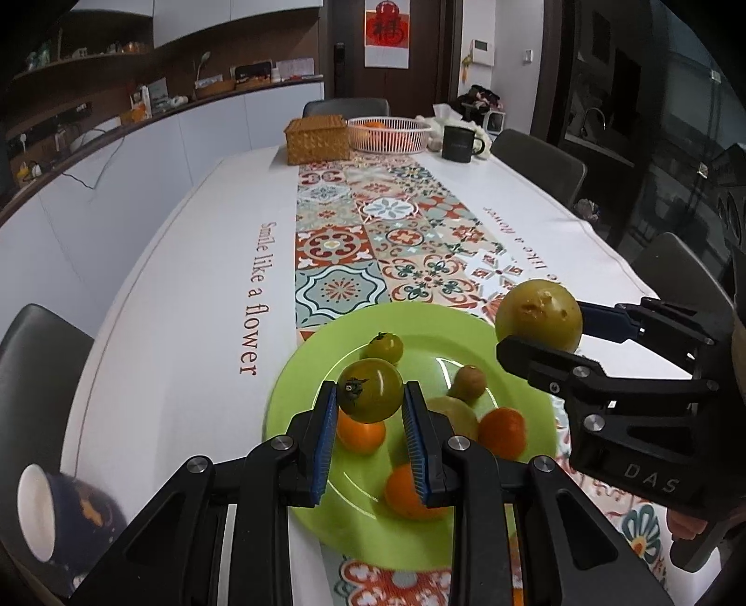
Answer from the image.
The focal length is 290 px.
- Turning the camera which way, left or right, would fail to move the pear toward the centre of the frame?
A) right
B) left
- B) left
- If the wrist turned the camera away from the pear, would it be turning right or left?
A) right
B) left
- B) left
